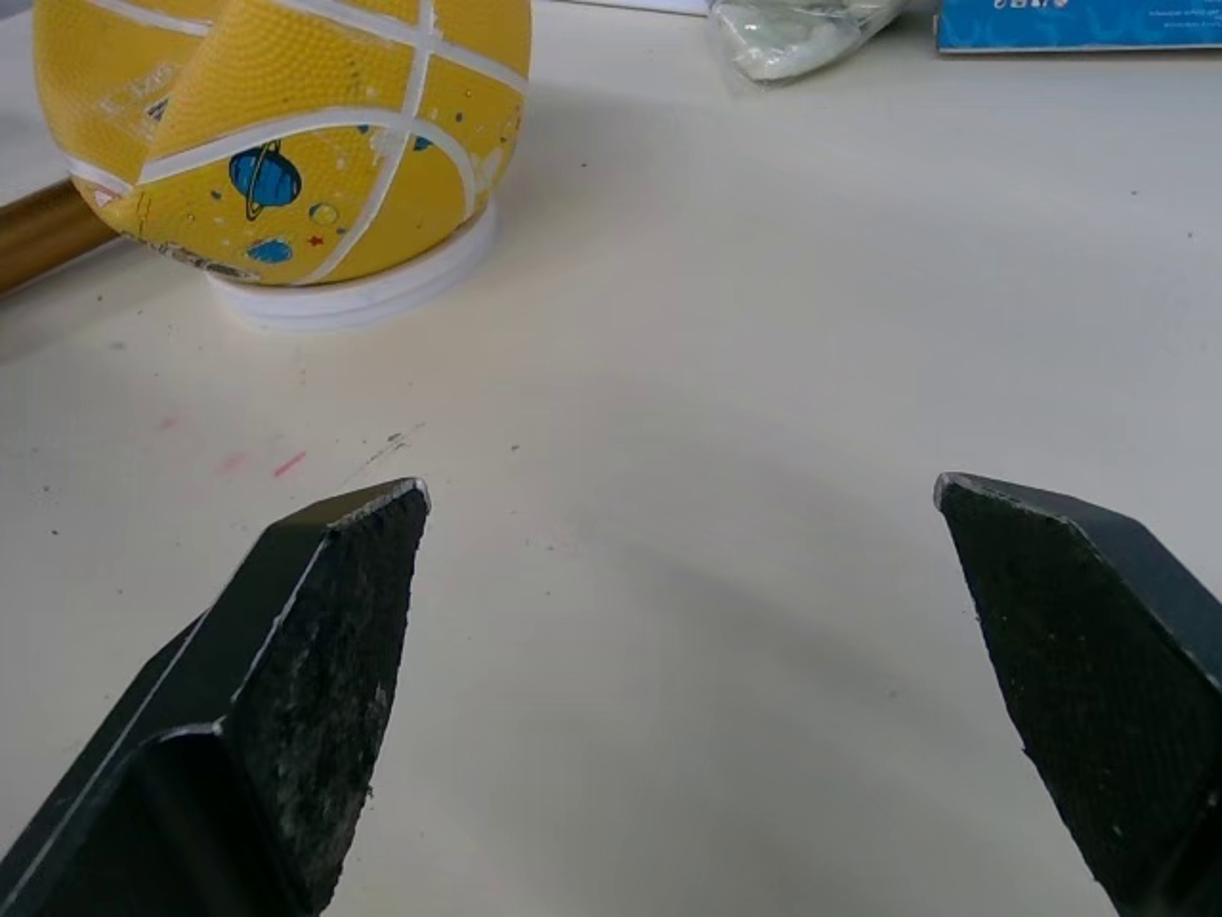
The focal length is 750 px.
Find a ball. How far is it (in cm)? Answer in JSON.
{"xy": [273, 142], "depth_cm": 19.7}
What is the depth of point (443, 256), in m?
0.27
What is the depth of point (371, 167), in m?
0.21
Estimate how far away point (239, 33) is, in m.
0.18
